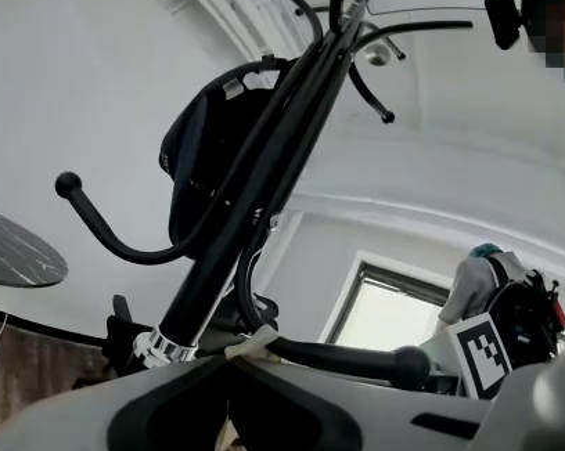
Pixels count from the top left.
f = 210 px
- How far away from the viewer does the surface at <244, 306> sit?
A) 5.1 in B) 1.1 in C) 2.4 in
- A) 5.1 in
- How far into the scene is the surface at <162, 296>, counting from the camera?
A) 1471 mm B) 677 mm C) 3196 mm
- A) 1471 mm
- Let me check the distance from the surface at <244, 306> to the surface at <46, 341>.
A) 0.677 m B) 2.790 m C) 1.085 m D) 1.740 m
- D) 1.740 m
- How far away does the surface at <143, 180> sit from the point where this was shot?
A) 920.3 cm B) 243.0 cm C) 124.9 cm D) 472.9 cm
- C) 124.9 cm
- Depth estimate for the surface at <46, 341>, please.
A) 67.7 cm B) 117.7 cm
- A) 67.7 cm
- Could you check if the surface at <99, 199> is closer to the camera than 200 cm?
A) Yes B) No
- A) Yes
